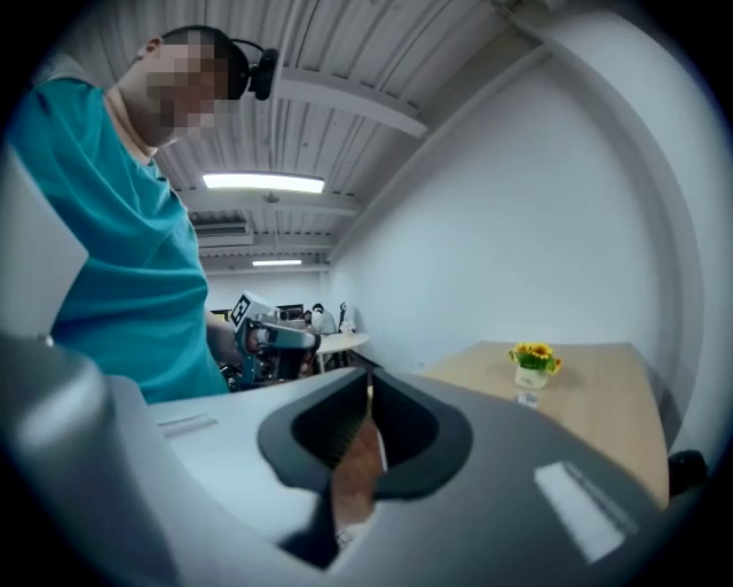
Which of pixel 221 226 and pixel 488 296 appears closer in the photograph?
pixel 488 296

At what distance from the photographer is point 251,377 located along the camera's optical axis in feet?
0.82

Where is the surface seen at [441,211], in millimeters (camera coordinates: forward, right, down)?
(1446, 681, -711)

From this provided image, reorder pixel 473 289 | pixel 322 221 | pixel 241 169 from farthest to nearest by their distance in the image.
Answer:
pixel 322 221 > pixel 241 169 > pixel 473 289

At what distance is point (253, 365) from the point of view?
25.6cm

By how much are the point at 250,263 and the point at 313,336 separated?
5.42 m

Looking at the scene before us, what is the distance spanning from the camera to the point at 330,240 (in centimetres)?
445.0

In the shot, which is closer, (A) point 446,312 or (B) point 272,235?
(A) point 446,312

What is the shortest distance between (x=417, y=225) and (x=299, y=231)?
10.641 feet

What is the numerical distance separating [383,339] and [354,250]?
5.833 feet

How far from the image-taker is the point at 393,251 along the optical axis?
220.4 centimetres

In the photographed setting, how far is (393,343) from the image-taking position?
2328mm

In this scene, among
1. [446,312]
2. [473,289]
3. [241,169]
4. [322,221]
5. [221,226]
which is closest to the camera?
[473,289]

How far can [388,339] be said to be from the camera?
2.44m

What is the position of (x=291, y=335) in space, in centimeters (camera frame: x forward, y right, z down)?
(25.1, -11.8, 7.3)

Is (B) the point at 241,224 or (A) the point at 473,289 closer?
(A) the point at 473,289

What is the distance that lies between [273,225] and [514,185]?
13.576ft

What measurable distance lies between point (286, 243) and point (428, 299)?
3683mm

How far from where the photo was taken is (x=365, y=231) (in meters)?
2.87

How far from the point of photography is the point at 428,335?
171.5 cm

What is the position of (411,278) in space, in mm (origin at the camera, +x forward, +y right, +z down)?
(1914, 499, -120)

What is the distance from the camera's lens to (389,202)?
2.19 m

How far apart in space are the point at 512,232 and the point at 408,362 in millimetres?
1788
